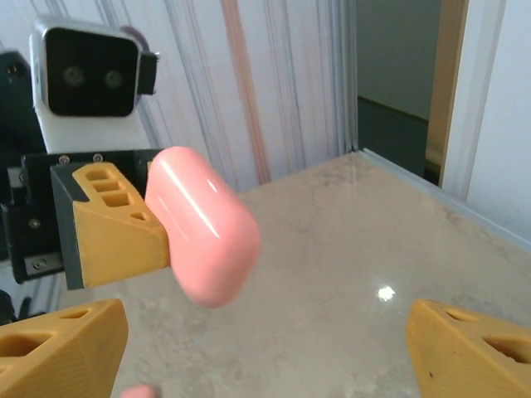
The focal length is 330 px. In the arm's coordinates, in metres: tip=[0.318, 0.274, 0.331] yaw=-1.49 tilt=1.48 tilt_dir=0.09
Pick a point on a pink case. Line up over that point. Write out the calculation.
Pink case: pixel (212, 231)
Going straight down, the gripper lands: below the image
Offset right in the image ≈ -0.014 m
Offset up in the image ≈ 0.020 m
Image right, in the arm's axes = (cos(yaw), sin(yaw)) = (cos(-1.49), sin(-1.49)) = (0.081, -0.997)
Image up, in the arm's axes = (-sin(yaw), cos(yaw)) = (0.997, 0.081)
Move = offset right · image right + offset up · image up = -0.014 · (0.081, -0.997) + 0.020 · (0.997, 0.081) = (0.019, 0.016) m
Target = tip + move = (0.318, 0.274) + (0.019, 0.016) = (0.337, 0.290) m
Distance to move = √(0.019² + 0.016²) = 0.025 m
Lined up before the move (within 0.02 m)? 0.025 ≥ 0.02, so no
